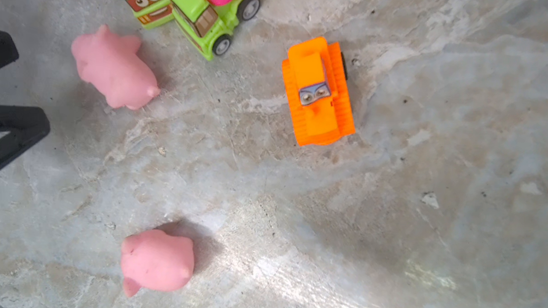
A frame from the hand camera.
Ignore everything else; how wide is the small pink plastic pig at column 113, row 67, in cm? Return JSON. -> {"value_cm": 3.4}
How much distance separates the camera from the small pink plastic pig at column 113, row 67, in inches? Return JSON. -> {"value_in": 6.5}
